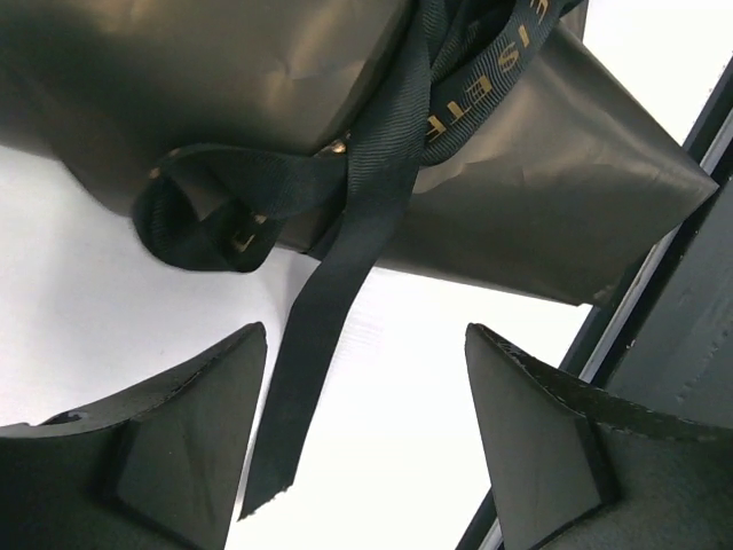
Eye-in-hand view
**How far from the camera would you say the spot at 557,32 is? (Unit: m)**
0.153 metres

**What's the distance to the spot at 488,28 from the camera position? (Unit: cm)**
12.9 centimetres

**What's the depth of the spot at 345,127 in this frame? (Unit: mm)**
130 millimetres

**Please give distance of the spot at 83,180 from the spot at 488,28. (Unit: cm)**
12.3 centimetres

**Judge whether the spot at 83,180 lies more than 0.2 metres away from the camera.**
no

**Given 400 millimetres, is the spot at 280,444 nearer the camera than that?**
yes

